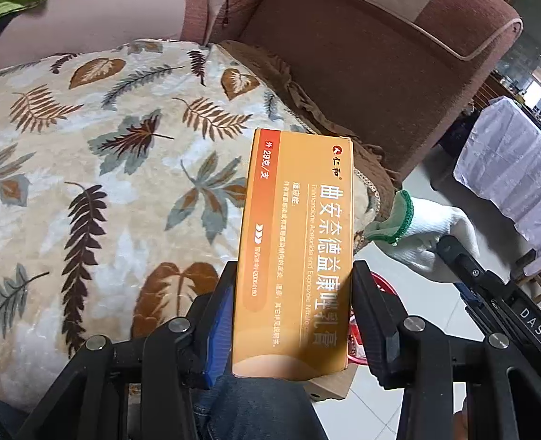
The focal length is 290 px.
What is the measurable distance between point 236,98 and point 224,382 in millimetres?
573

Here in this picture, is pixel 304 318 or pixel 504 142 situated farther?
pixel 504 142

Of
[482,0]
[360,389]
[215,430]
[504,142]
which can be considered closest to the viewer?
[215,430]

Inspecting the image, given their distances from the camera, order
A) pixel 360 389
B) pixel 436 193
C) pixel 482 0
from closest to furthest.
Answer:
pixel 482 0, pixel 360 389, pixel 436 193

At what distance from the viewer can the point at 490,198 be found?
55.63 inches

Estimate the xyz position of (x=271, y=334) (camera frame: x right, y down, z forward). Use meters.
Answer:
(0.000, 0.041, 0.098)

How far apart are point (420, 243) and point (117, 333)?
312 mm

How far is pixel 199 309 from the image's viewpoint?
88 mm

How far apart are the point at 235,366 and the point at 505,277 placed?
6.582 ft

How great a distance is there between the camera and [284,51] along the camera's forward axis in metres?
0.783

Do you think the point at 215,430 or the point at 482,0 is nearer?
the point at 215,430

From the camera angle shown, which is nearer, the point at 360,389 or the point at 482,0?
the point at 482,0

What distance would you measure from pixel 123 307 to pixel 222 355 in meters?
0.267

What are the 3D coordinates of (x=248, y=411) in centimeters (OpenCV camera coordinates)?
(-2.9, 21.4, 27.4)

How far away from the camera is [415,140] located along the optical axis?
0.605m

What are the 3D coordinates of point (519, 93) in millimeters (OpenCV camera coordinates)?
(2431, -1189, 1860)

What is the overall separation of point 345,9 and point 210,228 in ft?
2.212

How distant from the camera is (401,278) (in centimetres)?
107.4

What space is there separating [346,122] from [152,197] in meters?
0.530

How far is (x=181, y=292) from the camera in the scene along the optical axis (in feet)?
1.098

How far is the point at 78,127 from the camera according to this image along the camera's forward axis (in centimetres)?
41.2

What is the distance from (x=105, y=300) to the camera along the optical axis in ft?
0.934

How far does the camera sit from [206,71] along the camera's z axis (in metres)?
0.645
